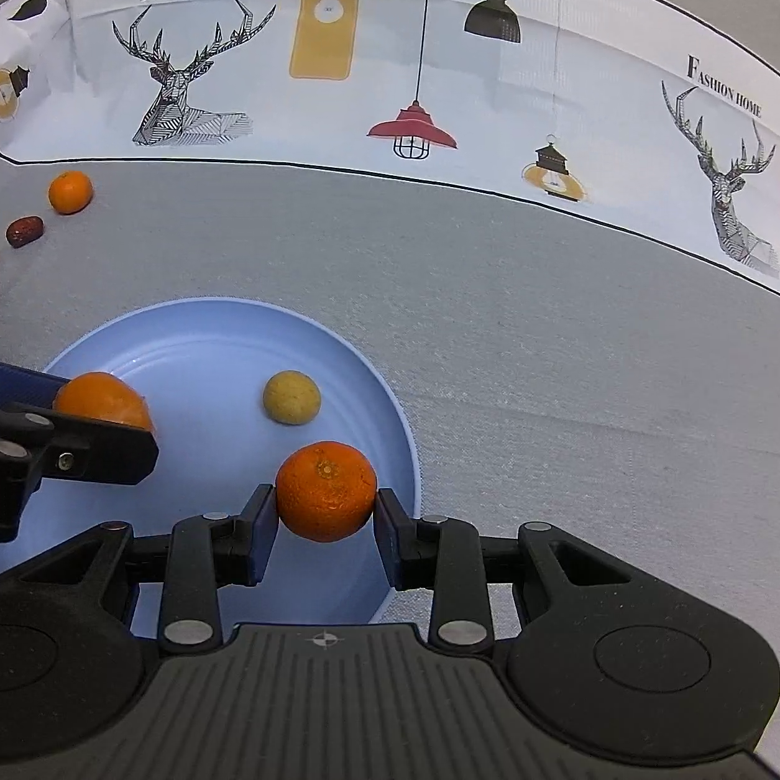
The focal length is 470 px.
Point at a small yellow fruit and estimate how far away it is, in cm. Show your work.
Pixel: (291, 396)
Endpoints: (263, 397), (321, 397)
Apparent size = 321 - 263 = 58 px
Real size ~ 2.8 cm
Distance = focal length * real size / apparent size = 470 * 2.8 / 58 = 22.7 cm
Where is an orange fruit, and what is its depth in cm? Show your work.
Pixel: (325, 486)
Endpoints: (326, 441), (326, 542)
Apparent size = 542 - 441 = 101 px
Real size ~ 3.1 cm
Distance = focal length * real size / apparent size = 470 * 3.1 / 101 = 14.4 cm
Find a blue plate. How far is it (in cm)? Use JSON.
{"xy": [201, 360], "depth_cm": 24.0}
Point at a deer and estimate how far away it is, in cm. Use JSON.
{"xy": [169, 122], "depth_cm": 39.5}
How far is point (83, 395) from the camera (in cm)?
14.1
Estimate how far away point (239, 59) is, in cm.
38.6
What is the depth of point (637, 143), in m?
0.350
